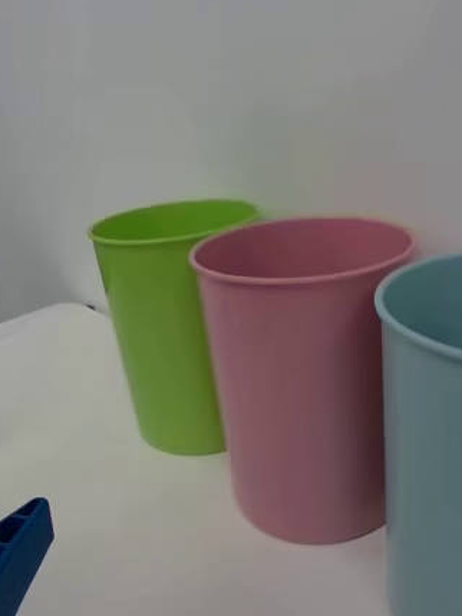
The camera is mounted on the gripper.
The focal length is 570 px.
distance camera to the lime green bin at [168, 317]: 19.7 inches
estimated depth of the pink bin at [303, 374]: 14.4 inches
point [455, 169] depth estimate: 16.3 inches
point [342, 609] camera depth: 14.5 inches
nearer the camera, point [60, 288] or point [112, 535]: point [112, 535]
depth at point [29, 26]: 33.0 inches
true distance the lime green bin at [168, 317] to the pink bin at [303, 374]: 6.7 inches
